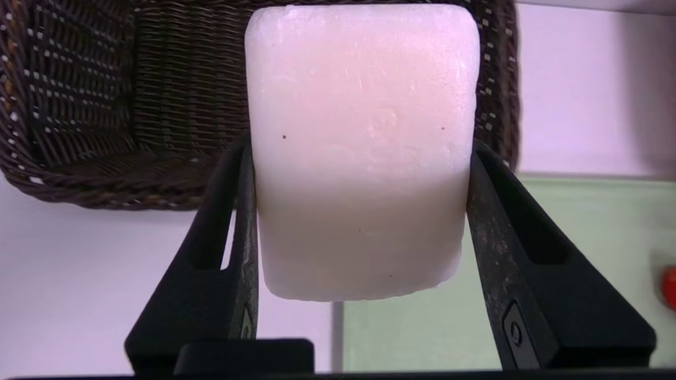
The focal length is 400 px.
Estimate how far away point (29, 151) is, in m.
0.22
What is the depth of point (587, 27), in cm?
38.3
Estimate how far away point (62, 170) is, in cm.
22.1
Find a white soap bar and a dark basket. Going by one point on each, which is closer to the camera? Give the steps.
White soap bar: at (364, 68), depth ≈ 10.7 cm
Dark basket: at (125, 8), depth ≈ 30.9 cm
Compare the depths: 10.7 < 30.9
Answer: white soap bar
